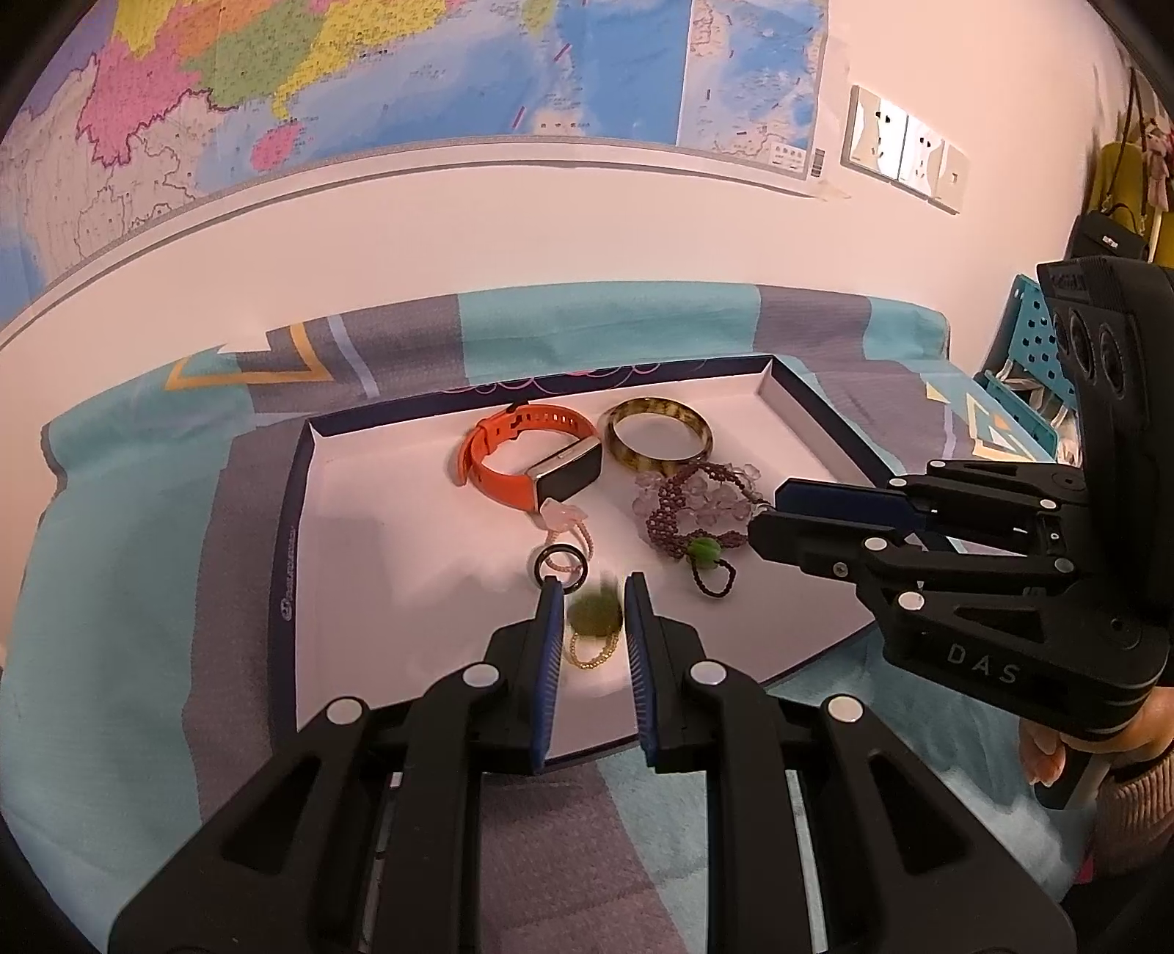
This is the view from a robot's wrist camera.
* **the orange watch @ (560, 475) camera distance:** 204 millimeters
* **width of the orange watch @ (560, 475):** 70 millimeters
